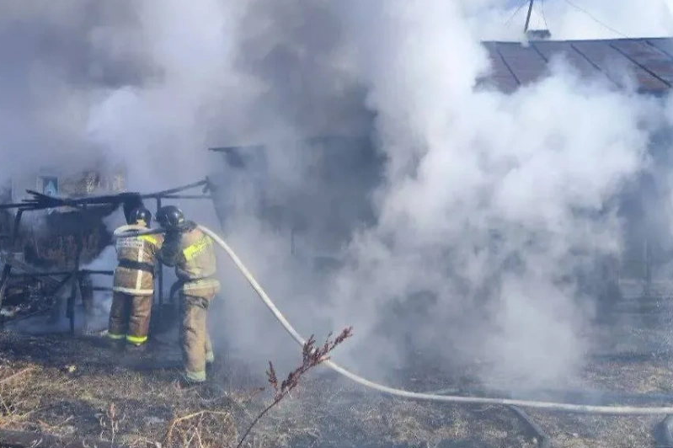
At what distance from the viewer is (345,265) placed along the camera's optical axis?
7.95 metres

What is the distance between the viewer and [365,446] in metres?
4.62

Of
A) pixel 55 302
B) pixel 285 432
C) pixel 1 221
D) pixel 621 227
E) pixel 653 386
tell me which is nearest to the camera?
pixel 285 432

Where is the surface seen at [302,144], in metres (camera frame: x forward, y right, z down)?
(8.00, -0.42, -1.03)

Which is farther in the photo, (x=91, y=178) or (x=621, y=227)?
(x=91, y=178)

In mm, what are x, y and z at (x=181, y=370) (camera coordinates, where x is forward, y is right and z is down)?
(6819, -1651, 1582)

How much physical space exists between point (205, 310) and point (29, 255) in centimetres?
876

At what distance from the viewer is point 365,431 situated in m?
4.98

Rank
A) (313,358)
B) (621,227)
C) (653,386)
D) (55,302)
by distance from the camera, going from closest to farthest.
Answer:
(313,358), (653,386), (621,227), (55,302)

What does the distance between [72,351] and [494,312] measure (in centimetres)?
521

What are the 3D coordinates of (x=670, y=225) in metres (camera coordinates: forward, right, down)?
(7.95, 4.50, 0.02)

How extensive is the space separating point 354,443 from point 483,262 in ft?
11.4

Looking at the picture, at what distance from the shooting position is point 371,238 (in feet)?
24.9

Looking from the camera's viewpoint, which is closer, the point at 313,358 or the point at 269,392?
the point at 313,358

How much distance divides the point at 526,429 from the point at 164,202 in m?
8.13

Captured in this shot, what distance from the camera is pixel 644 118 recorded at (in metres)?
7.64

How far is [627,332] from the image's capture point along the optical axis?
7.97 meters

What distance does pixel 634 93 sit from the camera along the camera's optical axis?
8133 millimetres

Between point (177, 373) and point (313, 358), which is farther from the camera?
point (177, 373)

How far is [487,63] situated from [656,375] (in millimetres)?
4402

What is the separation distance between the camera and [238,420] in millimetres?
5220

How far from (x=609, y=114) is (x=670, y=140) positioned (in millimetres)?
1241

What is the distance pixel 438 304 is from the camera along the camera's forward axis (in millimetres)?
7675
